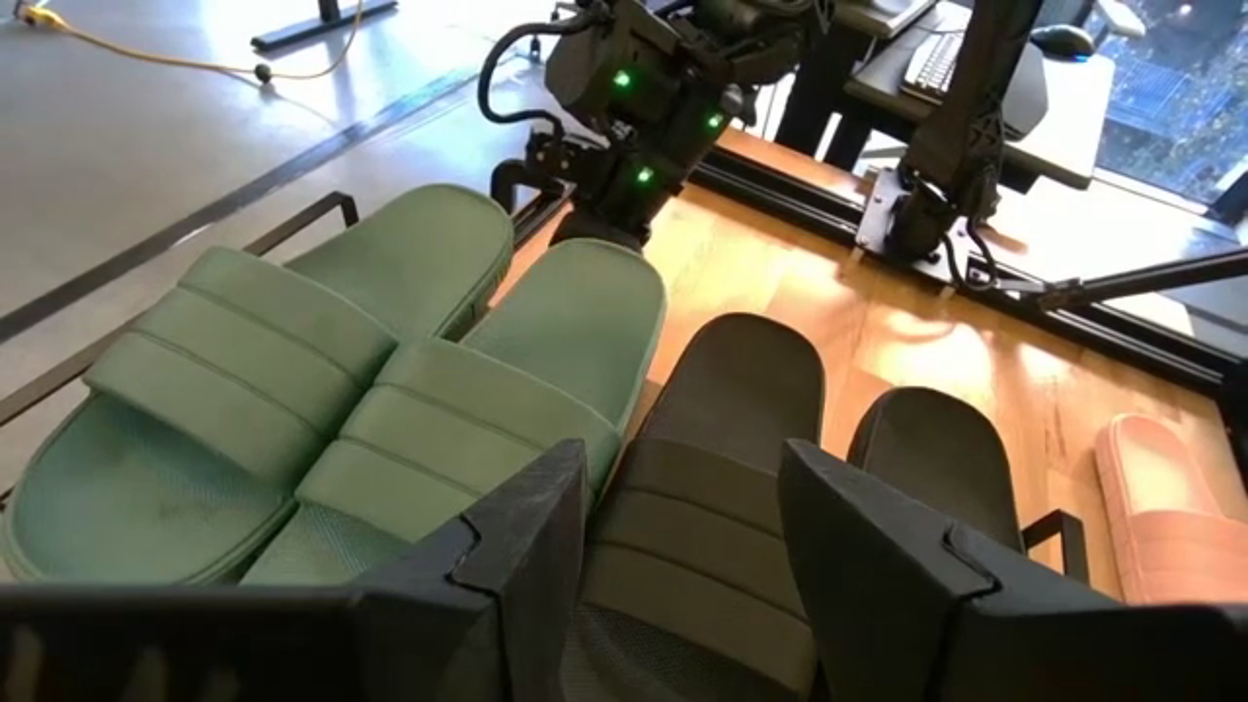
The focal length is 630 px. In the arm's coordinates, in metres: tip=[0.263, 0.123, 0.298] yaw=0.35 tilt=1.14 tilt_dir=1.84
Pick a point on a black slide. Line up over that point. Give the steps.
Black slide: pixel (691, 632)
Spot straight below the gripper: (596, 684)
Error right in the picture ≈ 0.027 m
Error up in the picture ≈ 0.013 m
Picture right, in the arm's axes = (cos(yaw), sin(yaw)) = (cos(0.35), sin(0.35)) = (0.939, 0.343)
Picture up, in the arm's axes = (-sin(yaw), cos(yaw)) = (-0.343, 0.939)
Move = error right · picture right + error up · picture up = 0.027 · (0.939, 0.343) + 0.013 · (-0.343, 0.939) = (0.021, 0.021) m
Goal = tip + move = (0.263, 0.123) + (0.021, 0.021) = (0.284, 0.144) m
Distance to move = √(0.021² + 0.021²) = 0.030 m
Lined up before the move (within 0.02 m)? 0.030 ≥ 0.02, so no
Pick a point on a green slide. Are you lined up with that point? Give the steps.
Green slide: pixel (153, 498)
Spot straight below the gripper: (596, 684)
Error right in the picture ≈ -0.144 m
Error up in the picture ≈ 0.044 m
Picture right, in the arm's axes = (cos(yaw), sin(yaw)) = (cos(0.35), sin(0.35)) = (0.939, 0.343)
Picture up, in the arm's axes = (-sin(yaw), cos(yaw)) = (-0.343, 0.939)
Move = error right · picture right + error up · picture up = -0.144 · (0.939, 0.343) + 0.044 · (-0.343, 0.939) = (-0.150, -0.008) m
Goal = tip + move = (0.263, 0.123) + (-0.150, -0.008) = (0.113, 0.115) m
Distance to move = √((-0.150)² + (-0.008)²) = 0.150 m
Lined up (within 0.02 m)? 0.150 ≥ 0.02, so no
